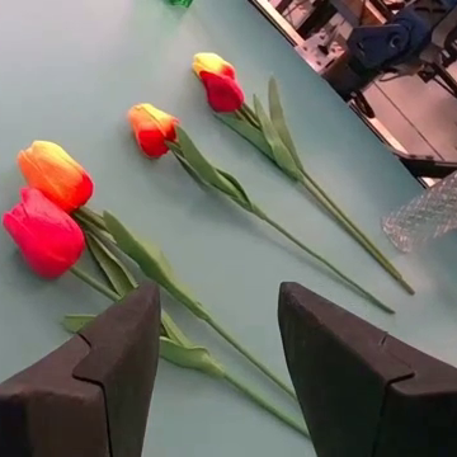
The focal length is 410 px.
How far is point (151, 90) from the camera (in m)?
0.369
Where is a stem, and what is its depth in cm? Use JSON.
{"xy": [244, 389], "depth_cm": 25.9}
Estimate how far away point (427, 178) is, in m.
0.582
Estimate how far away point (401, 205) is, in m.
0.538
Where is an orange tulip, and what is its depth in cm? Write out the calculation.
Location: (55, 175)
Endpoints: (26, 149), (85, 203)
Size in the image = sqrt((85 - 26)^2 + (203 - 149)^2) = 80 px
Physical size: about 4.3 cm
Depth = focal length * physical size / size in the image = 410 * 4.3 / 80 = 22.0 cm
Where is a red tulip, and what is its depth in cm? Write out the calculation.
Location: (45, 230)
Endpoints: (14, 206), (72, 264)
Size in the image = sqrt((72 - 14)^2 + (264 - 206)^2) = 82 px
Physical size: about 4.2 cm
Depth = focal length * physical size / size in the image = 410 * 4.2 / 82 = 21.0 cm
